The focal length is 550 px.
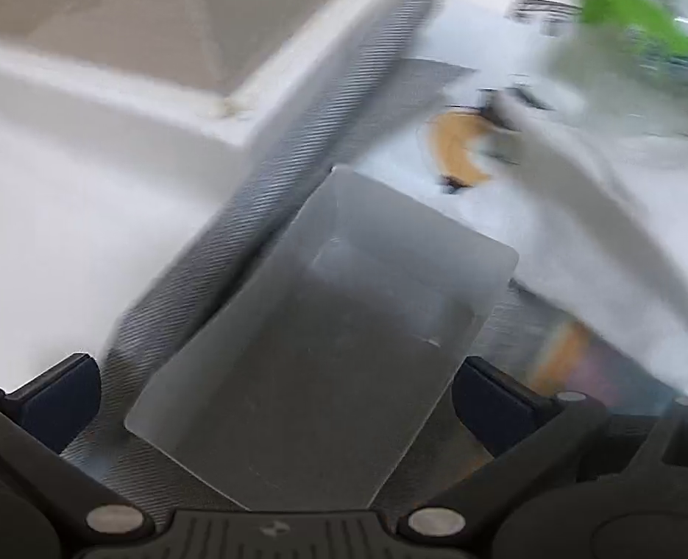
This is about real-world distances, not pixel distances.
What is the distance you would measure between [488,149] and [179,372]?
14.4 centimetres

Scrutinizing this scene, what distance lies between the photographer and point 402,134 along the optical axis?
20.8cm

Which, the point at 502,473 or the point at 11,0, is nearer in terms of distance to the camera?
the point at 502,473

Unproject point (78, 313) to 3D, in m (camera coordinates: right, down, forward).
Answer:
(-0.106, 0.015, 0.202)

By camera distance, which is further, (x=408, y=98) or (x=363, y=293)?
(x=408, y=98)

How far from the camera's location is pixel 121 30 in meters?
0.166

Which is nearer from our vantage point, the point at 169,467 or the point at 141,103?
the point at 169,467

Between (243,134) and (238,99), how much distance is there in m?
0.014

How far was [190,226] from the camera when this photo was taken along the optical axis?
0.220m

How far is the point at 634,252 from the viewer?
0.128 metres

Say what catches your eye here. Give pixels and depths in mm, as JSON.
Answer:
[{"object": "grey mat", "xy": [296, 156], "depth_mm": 180}, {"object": "frosted plastic tray", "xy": [329, 347], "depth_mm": 171}]

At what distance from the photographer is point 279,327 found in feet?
0.575

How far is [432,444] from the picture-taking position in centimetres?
15.2

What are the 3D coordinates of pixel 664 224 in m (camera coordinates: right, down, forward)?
(0.080, -0.012, 0.118)

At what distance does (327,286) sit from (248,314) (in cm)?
2.7

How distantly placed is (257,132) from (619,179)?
11.3 centimetres

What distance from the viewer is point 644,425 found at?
90 millimetres

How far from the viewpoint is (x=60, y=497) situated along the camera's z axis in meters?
0.062
